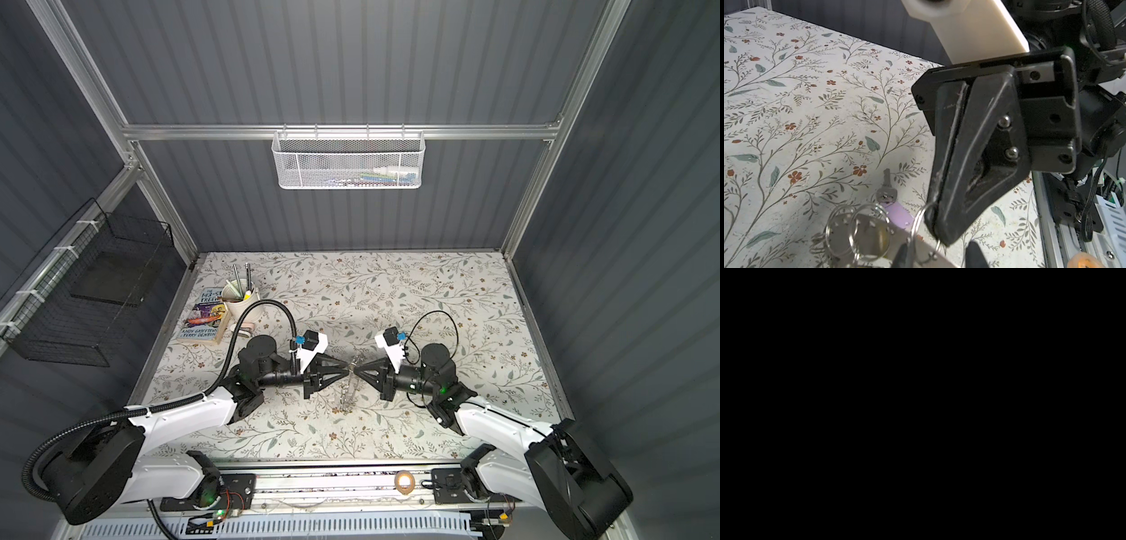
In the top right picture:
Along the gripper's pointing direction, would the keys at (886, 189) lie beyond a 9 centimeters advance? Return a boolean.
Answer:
True
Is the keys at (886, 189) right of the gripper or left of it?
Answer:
Left
